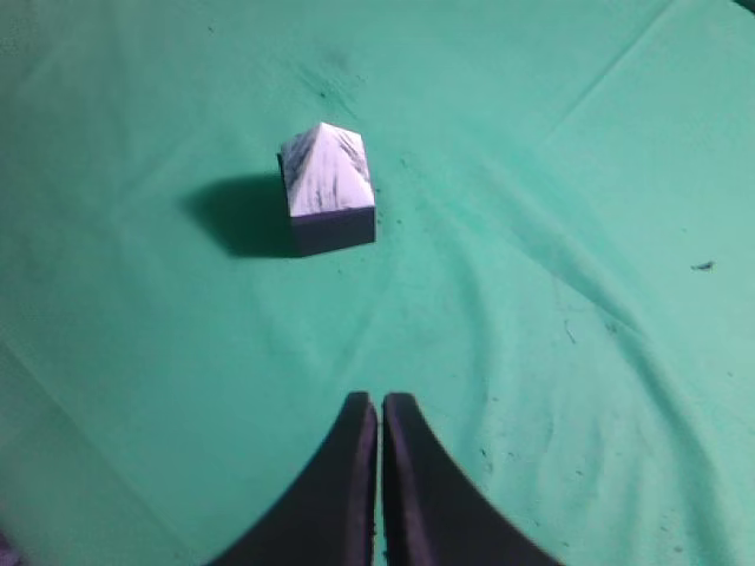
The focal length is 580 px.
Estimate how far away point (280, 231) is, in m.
0.47
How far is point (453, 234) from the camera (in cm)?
48.0
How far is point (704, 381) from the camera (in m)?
0.44
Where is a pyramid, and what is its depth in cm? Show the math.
Position in the image: (323, 162)
Edges: (316, 126), (340, 246)
Apparent size = √((340 - 316)² + (246 - 126)²) = 122 px
Real size ≈ 9.3 cm
Distance = focal length × real size / apparent size = 580 × 9.3 / 122 = 44.2 cm
